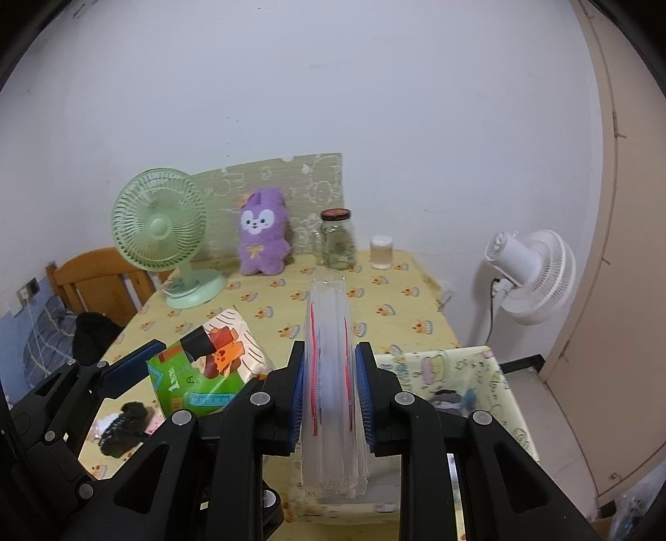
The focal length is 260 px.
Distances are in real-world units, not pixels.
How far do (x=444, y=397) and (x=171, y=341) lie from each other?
1.585 ft

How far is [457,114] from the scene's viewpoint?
523mm

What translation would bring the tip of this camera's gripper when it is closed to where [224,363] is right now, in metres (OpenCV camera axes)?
(-0.057, 0.004, -0.007)

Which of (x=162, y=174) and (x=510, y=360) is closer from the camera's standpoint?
(x=162, y=174)

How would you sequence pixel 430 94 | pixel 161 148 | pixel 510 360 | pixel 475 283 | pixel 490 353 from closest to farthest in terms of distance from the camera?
1. pixel 490 353
2. pixel 430 94
3. pixel 161 148
4. pixel 475 283
5. pixel 510 360

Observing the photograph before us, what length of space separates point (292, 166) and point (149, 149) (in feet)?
1.530

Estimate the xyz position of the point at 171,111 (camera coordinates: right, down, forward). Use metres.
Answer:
(-0.458, -0.498, 0.502)

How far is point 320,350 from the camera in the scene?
0.101 m

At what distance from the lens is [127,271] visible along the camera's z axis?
0.726 meters

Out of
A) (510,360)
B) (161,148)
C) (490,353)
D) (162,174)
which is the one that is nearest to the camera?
(490,353)

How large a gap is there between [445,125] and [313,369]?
716 millimetres

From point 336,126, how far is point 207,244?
0.506 m

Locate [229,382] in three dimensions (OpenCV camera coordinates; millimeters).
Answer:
(-51, 49, 116)

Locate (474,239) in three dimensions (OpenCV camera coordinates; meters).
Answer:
(0.448, -0.145, 0.706)

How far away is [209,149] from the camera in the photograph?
0.577 meters

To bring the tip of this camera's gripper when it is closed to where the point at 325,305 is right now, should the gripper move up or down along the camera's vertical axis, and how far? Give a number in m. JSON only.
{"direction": "up", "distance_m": 0.027}

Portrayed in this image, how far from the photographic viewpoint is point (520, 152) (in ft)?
1.802

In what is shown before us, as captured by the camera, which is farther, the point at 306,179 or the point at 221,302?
the point at 306,179

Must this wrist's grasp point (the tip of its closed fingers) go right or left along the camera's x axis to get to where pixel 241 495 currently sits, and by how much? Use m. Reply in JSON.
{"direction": "left", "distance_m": 0.021}

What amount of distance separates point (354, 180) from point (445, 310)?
1.767ft

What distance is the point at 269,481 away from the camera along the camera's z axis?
217 mm

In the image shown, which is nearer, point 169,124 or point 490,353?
point 490,353

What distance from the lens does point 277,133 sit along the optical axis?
1.869ft

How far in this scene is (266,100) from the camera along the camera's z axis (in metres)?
0.520

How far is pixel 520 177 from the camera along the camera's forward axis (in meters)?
0.590

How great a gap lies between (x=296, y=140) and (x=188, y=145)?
12.36 inches

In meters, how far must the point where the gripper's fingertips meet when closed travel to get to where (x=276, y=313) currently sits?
0.388
